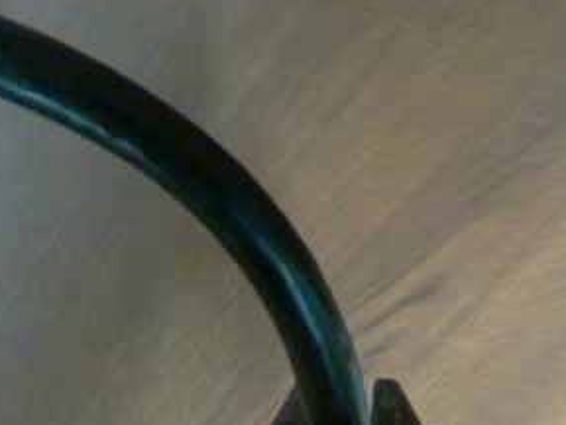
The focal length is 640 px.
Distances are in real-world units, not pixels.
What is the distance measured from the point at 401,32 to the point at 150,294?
0.608 ft

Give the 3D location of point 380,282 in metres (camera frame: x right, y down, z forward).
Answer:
(0.044, 0.031, 0.282)

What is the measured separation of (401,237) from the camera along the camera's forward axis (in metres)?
0.278

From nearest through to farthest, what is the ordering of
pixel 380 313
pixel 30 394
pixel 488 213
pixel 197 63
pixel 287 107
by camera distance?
pixel 488 213, pixel 380 313, pixel 287 107, pixel 197 63, pixel 30 394

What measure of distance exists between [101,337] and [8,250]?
0.287ft

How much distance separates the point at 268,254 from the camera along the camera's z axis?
7.2cm

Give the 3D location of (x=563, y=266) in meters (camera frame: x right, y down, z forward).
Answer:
(0.112, 0.022, 0.244)

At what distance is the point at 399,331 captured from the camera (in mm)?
277

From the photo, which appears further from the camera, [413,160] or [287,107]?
[287,107]

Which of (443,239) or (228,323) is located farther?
(228,323)

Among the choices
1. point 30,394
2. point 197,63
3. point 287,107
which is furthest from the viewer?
point 30,394

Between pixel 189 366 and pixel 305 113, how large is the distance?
139 mm

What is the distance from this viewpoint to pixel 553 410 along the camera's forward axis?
0.244 m

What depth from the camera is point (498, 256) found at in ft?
0.843

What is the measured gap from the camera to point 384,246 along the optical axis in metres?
0.282

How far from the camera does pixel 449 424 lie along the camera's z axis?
265mm

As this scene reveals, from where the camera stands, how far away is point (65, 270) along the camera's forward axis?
1.238ft

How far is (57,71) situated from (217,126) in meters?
0.265

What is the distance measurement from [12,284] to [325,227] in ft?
0.679

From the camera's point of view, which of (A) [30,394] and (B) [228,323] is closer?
(B) [228,323]

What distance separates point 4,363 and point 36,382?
1.09 inches

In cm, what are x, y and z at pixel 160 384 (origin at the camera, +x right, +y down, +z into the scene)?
(-6.1, 8.7, 34.0)

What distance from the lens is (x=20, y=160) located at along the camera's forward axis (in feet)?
1.312
